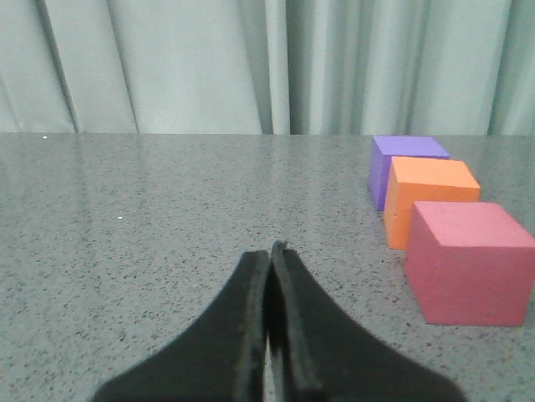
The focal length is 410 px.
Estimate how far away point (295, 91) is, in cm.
65.2
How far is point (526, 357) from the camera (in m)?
0.236
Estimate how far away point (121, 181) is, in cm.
48.1
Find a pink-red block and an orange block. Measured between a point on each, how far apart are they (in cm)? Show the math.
Pink-red block: at (471, 260), depth ≈ 24.0 cm
Orange block: at (419, 179), depth ≈ 32.1 cm
Difference in the image plane ≈ 4.7 cm
Depth difference = 32.1 − 24.0 = 8.1 cm
Straight-line distance = √(difference in the image plane² + depth difference²) = √(4.7² + 8.1²) = 9.4 cm
